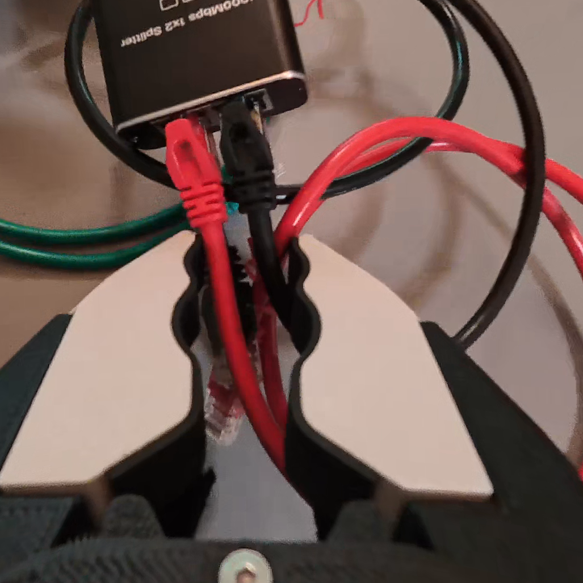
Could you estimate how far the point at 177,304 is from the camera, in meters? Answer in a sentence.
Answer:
The depth of the point at 177,304 is 0.097 m.
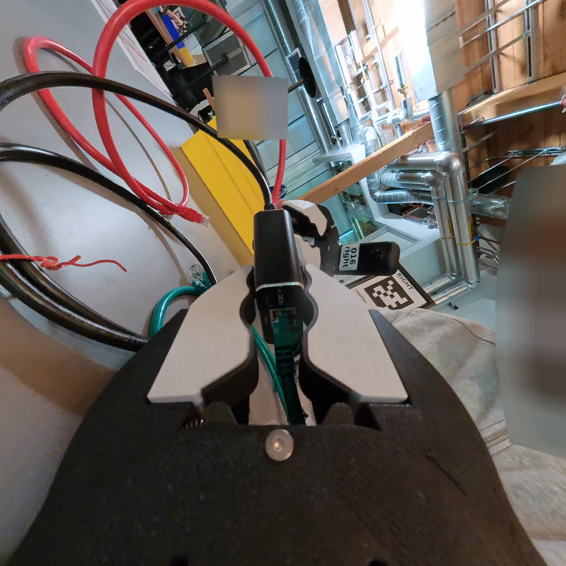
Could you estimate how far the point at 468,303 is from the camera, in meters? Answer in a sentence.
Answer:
The depth of the point at 468,303 is 2.909 m.
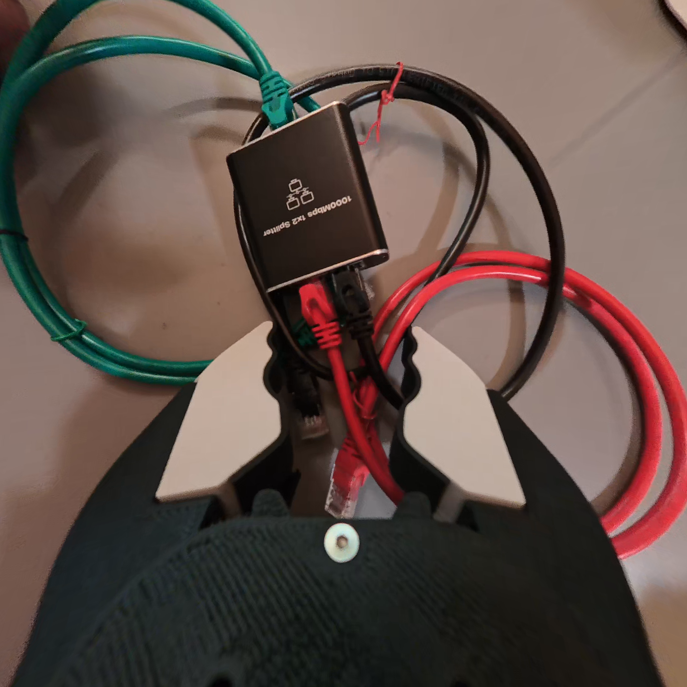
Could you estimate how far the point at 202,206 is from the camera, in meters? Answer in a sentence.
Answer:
The depth of the point at 202,206 is 0.152 m.
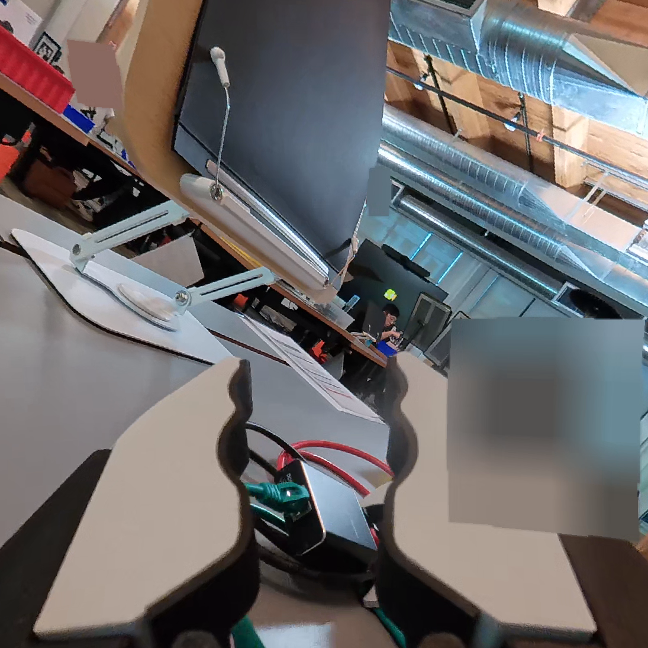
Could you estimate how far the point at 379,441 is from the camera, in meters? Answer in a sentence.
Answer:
The depth of the point at 379,441 is 0.727 m.
